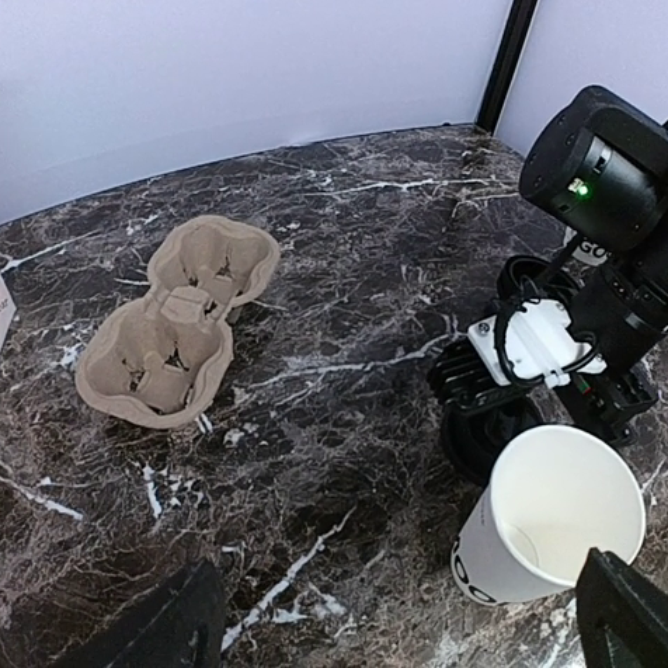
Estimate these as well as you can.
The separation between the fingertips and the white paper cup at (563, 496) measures 198 mm.
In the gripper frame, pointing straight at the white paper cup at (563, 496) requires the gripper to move down.
